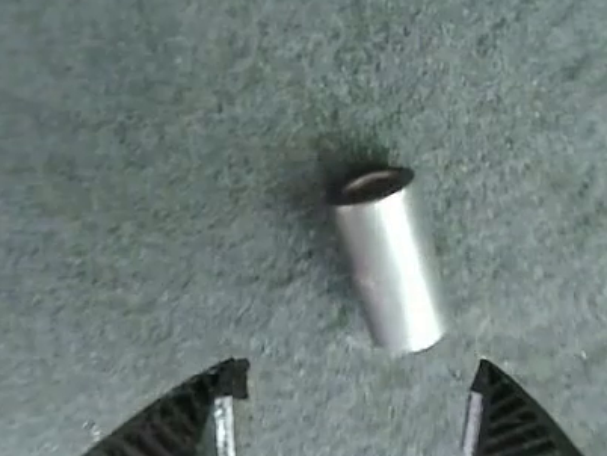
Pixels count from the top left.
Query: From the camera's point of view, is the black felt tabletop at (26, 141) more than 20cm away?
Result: No.
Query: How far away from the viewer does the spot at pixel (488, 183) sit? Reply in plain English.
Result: The spot at pixel (488, 183) sits about 17.4cm away.
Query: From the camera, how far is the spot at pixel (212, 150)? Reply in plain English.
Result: Looks like 16.6cm.
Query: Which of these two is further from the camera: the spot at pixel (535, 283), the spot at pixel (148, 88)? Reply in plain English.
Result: The spot at pixel (535, 283) is the more distant one.
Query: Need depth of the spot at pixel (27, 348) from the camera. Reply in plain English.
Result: 18.0cm from the camera.
